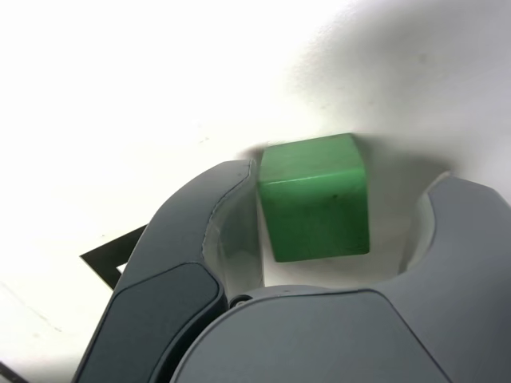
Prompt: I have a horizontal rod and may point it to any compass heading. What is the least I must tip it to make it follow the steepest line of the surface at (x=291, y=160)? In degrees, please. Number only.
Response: 90

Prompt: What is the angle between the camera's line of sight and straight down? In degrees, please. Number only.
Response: 29

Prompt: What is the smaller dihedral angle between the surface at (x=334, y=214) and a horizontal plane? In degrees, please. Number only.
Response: 5

